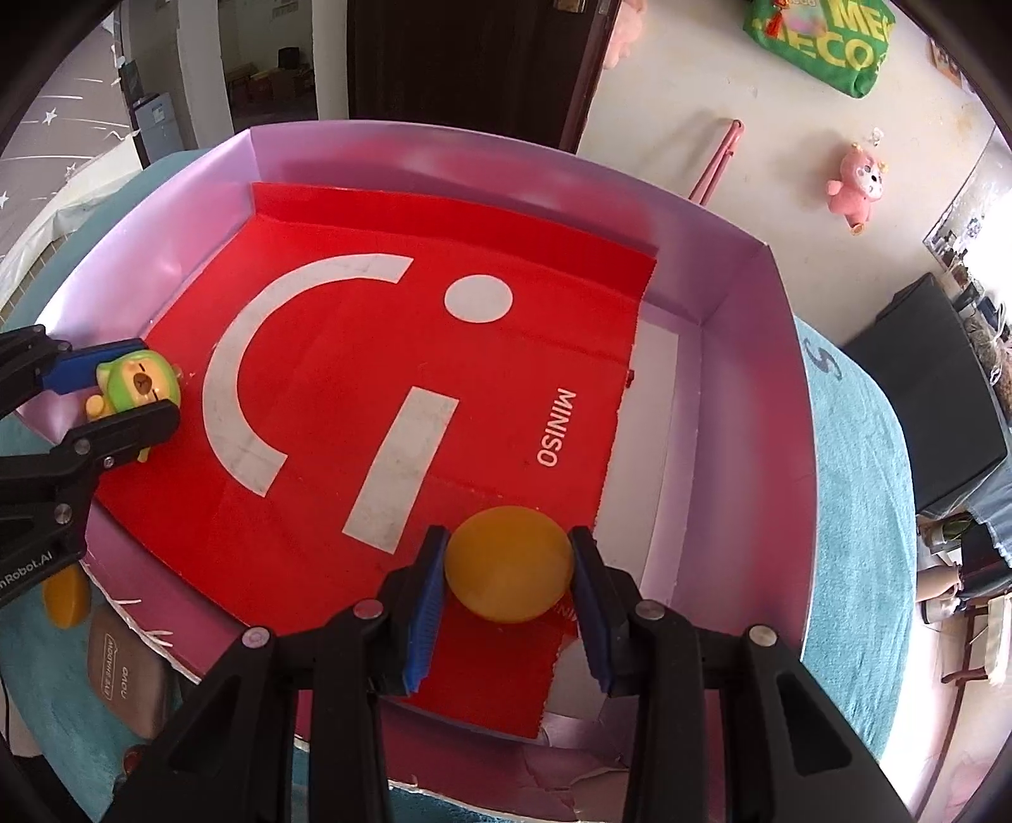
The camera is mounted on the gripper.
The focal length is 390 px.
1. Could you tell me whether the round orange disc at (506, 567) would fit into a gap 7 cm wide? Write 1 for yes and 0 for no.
1
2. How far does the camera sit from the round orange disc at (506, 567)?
around 10.7 cm
